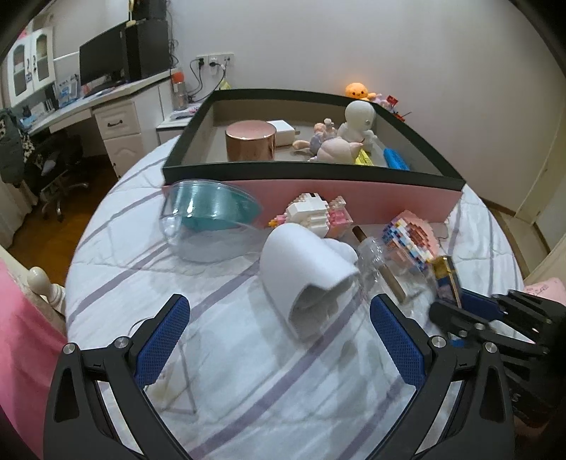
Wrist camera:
Operator: distance from camera to the pink box at pixel (318, 191)?
Robot: 15.3 cm
Operator: Is there a copper tin in this image? Write 1 for yes and 0 for no.
Robot: 1
Operator: Find the depth of the point at (179, 355).
Robot: 10.2 cm
Operator: How far off is the point at (153, 89) from whoever took this picture?
Robot: 83.7 cm
